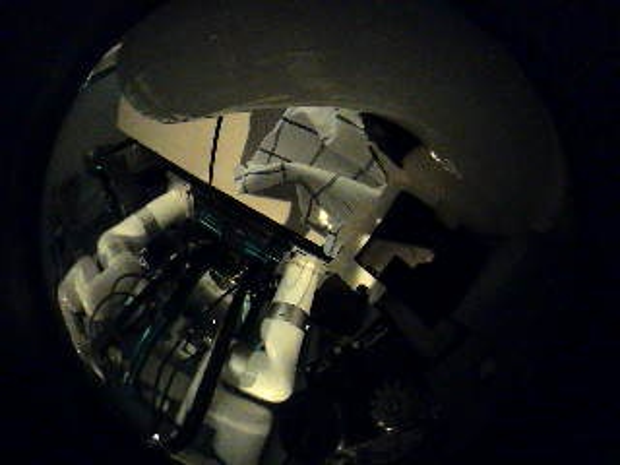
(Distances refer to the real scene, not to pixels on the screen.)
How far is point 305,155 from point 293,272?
28.6 cm

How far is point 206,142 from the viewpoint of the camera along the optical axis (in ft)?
0.704

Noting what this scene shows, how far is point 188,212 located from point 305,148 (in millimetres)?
430

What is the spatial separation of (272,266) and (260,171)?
13.17 inches

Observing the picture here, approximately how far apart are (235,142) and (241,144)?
0.042ft

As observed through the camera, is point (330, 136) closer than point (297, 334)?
Yes

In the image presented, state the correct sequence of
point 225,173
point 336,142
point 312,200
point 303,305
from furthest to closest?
point 303,305
point 225,173
point 312,200
point 336,142

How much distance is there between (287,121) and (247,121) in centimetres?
9.2

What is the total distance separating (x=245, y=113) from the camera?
178mm

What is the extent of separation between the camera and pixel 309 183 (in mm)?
179

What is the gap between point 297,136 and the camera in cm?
15.8

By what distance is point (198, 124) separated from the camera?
196mm

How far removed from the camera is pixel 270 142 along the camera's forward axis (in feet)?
0.567

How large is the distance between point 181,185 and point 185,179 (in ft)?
0.077

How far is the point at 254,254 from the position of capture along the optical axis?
1.424 feet

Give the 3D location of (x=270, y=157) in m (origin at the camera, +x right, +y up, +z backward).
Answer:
(-0.052, 0.099, -0.188)

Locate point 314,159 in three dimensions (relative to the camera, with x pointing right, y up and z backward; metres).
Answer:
(0.009, 0.087, -0.174)

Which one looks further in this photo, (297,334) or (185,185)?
(185,185)

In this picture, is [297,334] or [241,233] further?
[241,233]

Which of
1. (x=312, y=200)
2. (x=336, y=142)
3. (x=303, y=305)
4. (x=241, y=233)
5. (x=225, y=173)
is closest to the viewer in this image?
(x=336, y=142)

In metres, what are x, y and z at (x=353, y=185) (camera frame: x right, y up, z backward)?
(0.048, 0.046, -0.147)

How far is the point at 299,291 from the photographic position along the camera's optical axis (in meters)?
0.328

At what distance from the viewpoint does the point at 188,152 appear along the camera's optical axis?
9.17 inches
